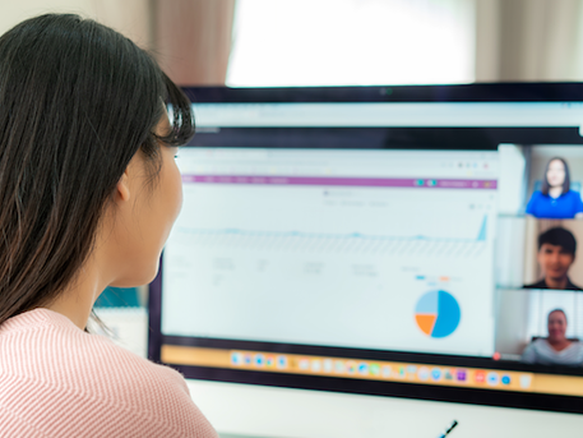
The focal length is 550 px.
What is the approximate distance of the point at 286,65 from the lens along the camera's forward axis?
188cm

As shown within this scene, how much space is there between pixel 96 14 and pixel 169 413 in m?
1.02

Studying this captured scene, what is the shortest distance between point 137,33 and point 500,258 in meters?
1.09

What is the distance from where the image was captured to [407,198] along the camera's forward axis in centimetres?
60

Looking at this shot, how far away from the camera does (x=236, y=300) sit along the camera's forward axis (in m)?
0.64

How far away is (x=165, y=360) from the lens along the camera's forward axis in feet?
2.16

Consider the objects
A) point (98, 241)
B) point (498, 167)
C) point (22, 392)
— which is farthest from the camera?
point (498, 167)

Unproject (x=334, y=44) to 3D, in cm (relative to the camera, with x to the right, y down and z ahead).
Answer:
(15, -60, 188)

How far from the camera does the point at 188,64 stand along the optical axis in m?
1.46

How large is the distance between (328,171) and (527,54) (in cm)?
167

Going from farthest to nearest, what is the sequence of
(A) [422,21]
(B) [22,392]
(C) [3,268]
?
1. (A) [422,21]
2. (C) [3,268]
3. (B) [22,392]

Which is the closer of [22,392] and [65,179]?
[22,392]

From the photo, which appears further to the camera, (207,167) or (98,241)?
(207,167)

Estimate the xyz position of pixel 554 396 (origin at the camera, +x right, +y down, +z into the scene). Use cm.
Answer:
(27, 18, 58)

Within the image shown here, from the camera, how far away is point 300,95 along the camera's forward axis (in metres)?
0.62

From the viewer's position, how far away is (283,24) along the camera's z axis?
1.86m

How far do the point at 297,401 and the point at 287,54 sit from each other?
4.81ft

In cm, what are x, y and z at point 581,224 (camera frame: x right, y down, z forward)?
(30, 1, 57)

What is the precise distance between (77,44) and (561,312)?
1.73 ft

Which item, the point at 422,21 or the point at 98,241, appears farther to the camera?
the point at 422,21

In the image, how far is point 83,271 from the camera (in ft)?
1.45

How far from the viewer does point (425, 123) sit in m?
0.60

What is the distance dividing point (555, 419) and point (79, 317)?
49cm
